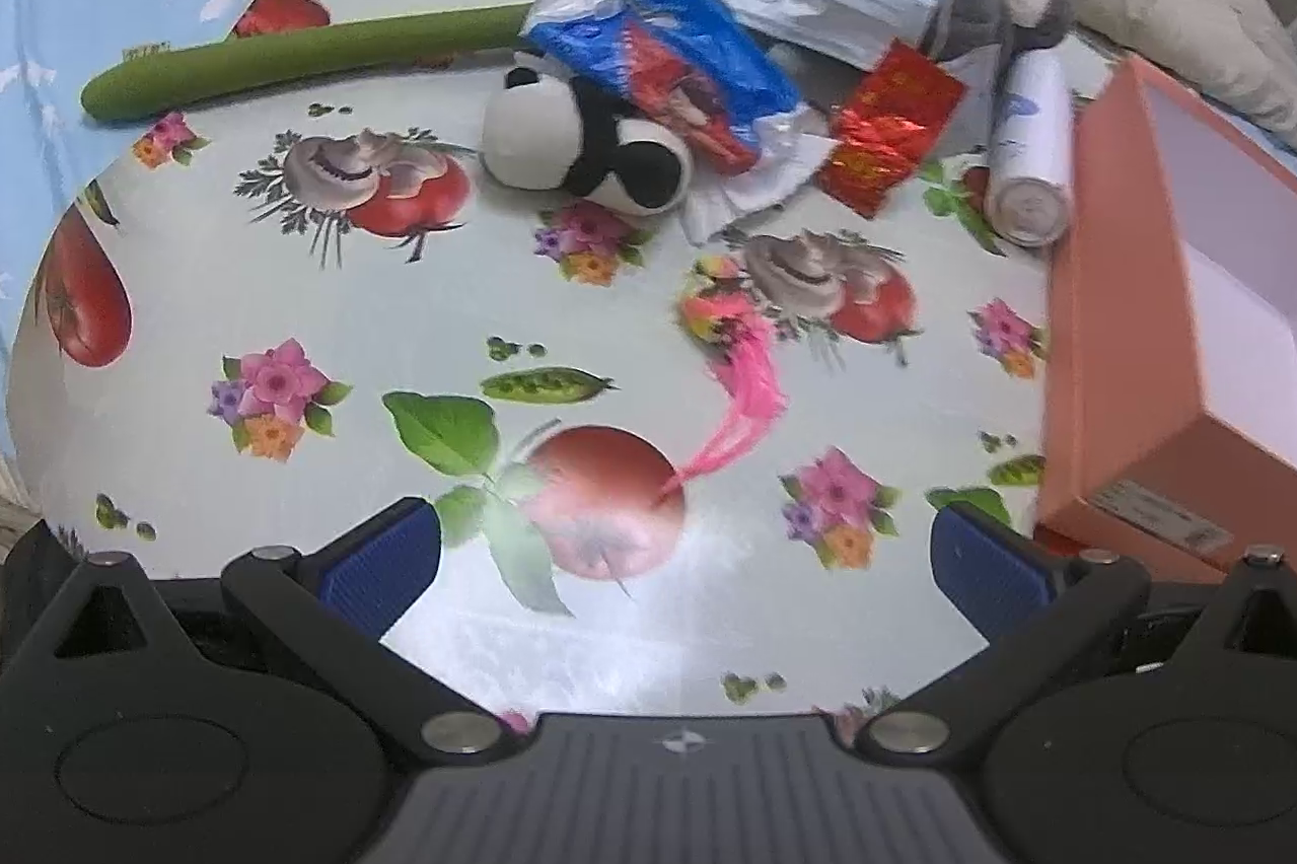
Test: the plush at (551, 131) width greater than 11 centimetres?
No.
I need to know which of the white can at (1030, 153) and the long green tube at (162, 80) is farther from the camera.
Between the white can at (1030, 153) and the long green tube at (162, 80), the one lying at greater depth is the white can.
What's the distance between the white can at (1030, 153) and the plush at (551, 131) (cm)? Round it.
Going straight from the white can at (1030, 153) to the plush at (551, 131) covers 31 centimetres.
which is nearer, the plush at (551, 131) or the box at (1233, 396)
In the depth comparison of the plush at (551, 131) and the box at (1233, 396), the closer one is the plush.
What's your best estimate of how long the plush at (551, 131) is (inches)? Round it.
The actual length of the plush at (551, 131) is close to 4 inches.
